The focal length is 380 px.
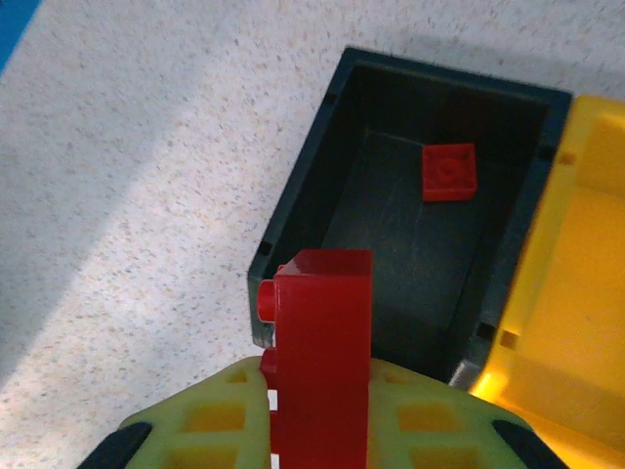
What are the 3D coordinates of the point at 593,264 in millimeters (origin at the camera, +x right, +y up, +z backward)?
(171, -16, -232)

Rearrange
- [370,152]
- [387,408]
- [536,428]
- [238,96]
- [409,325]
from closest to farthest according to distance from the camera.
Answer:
1. [387,408]
2. [536,428]
3. [409,325]
4. [370,152]
5. [238,96]

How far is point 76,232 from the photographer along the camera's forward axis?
1.055 feet

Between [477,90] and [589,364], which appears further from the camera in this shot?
[589,364]

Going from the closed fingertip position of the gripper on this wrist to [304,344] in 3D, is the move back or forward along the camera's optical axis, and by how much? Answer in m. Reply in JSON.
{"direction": "back", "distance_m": 0.022}

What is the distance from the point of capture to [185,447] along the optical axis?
0.188 ft

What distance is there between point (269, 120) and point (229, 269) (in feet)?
0.399

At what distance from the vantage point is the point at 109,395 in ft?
0.933

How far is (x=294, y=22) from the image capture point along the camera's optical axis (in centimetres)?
32.1

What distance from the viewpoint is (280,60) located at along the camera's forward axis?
1.035 ft

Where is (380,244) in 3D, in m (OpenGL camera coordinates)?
(0.045, -0.004, -0.262)

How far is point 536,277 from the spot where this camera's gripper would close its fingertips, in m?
0.125

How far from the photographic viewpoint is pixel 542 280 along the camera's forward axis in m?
0.168

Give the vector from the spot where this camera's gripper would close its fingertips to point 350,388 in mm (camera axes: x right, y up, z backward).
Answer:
(5, 7, 22)

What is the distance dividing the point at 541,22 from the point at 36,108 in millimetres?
441

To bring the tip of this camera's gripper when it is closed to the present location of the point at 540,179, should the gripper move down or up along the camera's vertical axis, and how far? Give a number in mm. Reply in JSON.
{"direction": "up", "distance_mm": 62}

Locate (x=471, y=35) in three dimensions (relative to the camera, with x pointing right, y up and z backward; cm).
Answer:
(11.8, 15.3, -28.5)

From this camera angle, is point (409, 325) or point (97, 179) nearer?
point (409, 325)

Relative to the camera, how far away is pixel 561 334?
228mm

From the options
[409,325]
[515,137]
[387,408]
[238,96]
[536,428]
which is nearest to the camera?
[387,408]

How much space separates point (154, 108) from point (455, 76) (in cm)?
25.3

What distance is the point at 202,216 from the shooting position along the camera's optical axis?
0.984ft

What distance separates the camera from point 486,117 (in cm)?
21.3

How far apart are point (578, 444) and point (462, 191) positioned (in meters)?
0.145

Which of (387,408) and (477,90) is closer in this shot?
(387,408)

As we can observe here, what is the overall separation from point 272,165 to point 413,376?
23.9 centimetres

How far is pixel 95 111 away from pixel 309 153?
25.1 cm
